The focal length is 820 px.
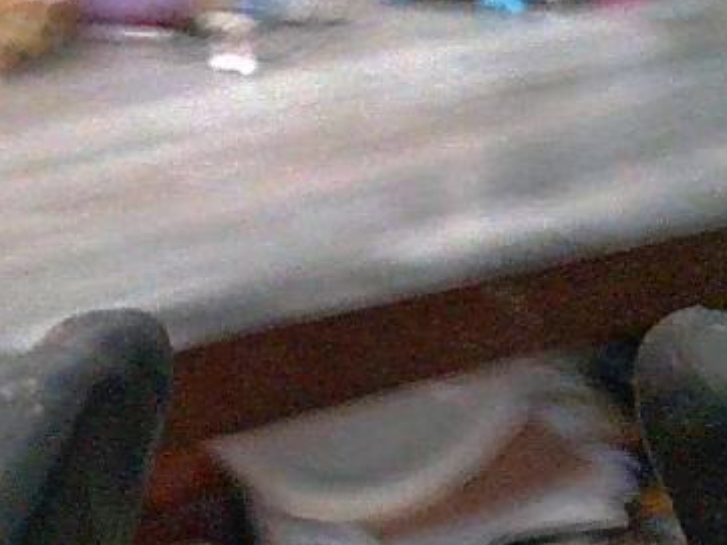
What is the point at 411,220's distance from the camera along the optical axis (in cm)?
33.8

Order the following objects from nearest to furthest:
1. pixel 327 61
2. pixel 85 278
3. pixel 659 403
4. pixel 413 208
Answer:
pixel 659 403, pixel 85 278, pixel 413 208, pixel 327 61

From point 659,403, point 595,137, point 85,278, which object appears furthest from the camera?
point 595,137

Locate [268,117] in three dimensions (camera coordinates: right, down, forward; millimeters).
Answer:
(-54, -88, 471)

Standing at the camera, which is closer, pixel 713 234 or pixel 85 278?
pixel 85 278

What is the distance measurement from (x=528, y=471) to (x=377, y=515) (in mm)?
175

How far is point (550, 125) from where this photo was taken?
433 millimetres

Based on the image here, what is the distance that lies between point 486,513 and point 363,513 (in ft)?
0.410

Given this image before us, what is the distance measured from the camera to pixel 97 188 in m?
0.388

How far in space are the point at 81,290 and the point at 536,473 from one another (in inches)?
25.70

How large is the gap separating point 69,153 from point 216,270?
17.3cm

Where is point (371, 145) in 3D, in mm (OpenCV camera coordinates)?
(4, -64, 417)

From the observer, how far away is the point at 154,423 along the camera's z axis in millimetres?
94

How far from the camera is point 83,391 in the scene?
0.075 metres

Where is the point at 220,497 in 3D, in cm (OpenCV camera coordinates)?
(-16.2, 25.5, 90.7)

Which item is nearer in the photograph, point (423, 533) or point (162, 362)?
point (162, 362)

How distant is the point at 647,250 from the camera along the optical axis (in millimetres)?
352

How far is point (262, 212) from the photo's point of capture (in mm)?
353

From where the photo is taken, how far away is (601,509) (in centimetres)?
82.5

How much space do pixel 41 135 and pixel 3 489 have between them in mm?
445

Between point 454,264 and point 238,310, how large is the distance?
0.279 ft

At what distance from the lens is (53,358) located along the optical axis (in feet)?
0.257

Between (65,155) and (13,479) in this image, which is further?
(65,155)
